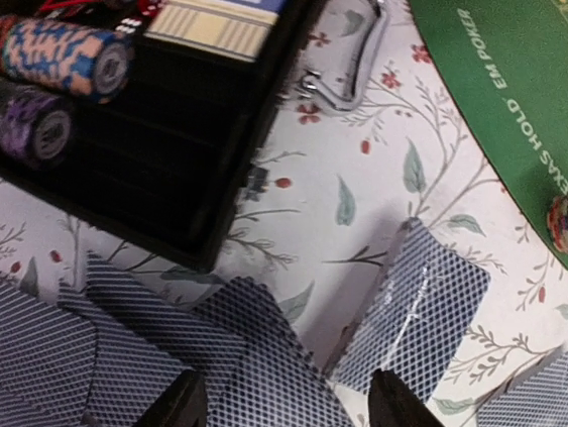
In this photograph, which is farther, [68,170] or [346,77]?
[346,77]

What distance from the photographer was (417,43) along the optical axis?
7.82 inches

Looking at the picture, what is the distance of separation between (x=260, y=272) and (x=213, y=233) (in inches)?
1.61

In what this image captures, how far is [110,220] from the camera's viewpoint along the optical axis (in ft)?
0.440

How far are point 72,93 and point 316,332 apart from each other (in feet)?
0.571

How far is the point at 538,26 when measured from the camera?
21.3 cm

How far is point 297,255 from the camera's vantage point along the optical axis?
6.62 inches

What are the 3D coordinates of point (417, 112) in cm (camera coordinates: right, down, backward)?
(7.9, -6.0, -18.8)

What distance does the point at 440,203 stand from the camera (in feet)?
0.585

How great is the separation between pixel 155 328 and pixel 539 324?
8.74 inches

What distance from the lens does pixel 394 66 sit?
0.193 meters

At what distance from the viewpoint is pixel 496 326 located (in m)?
0.167

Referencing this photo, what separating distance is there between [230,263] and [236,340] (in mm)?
38

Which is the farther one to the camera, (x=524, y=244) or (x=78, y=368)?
(x=524, y=244)

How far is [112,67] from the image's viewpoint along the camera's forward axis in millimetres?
153

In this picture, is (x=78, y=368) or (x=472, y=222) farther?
(x=472, y=222)

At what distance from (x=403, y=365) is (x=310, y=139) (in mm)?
125

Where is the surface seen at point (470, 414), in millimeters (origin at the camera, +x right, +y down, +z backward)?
(108, 117, -156)

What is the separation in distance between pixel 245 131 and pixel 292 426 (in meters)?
0.138

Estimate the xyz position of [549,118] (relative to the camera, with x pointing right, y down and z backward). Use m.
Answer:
(0.195, -0.070, -0.194)

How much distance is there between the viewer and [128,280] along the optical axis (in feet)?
0.482
